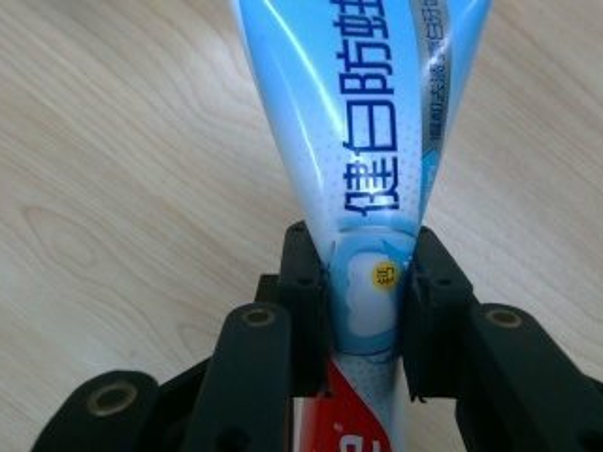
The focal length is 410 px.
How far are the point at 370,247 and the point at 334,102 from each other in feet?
0.094

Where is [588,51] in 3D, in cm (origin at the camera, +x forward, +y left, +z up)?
(19.4, -14.2, 8.6)

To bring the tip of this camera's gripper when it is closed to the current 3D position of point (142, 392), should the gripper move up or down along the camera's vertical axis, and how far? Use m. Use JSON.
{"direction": "down", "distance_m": 0.017}

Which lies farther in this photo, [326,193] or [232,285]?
[232,285]

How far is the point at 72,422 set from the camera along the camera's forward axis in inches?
2.10

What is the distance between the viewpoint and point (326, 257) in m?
0.083

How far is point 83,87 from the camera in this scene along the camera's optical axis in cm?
21.1

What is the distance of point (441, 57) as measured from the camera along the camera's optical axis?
0.252 ft

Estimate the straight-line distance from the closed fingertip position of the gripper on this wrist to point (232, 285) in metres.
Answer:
0.105

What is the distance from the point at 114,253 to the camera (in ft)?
0.676

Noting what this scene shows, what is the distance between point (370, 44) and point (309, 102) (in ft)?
0.051

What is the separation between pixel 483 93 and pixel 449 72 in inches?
5.48

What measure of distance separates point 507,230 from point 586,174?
4.8 cm

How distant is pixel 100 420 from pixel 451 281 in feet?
0.197

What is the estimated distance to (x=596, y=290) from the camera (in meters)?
0.190

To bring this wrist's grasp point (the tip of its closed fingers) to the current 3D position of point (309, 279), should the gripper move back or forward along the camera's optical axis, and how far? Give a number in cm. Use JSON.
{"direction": "back", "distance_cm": 3.4}

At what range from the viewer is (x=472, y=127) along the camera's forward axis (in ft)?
0.648

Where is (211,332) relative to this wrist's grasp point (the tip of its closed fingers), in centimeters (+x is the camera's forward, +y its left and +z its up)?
(9.1, 5.7, -4.6)

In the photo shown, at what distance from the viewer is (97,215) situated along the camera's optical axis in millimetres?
207

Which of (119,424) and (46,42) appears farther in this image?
(46,42)

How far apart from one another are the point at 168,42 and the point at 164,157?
0.059 metres

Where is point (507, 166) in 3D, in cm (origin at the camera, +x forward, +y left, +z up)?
(19.5, -10.1, 2.9)

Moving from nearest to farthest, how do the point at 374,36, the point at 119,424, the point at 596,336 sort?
1. the point at 119,424
2. the point at 374,36
3. the point at 596,336

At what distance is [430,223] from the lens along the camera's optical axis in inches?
7.78

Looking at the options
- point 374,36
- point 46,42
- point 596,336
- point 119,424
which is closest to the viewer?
point 119,424

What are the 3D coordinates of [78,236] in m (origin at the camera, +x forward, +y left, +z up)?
(0.207, 0.110, -0.005)

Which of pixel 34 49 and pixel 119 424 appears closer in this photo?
pixel 119 424
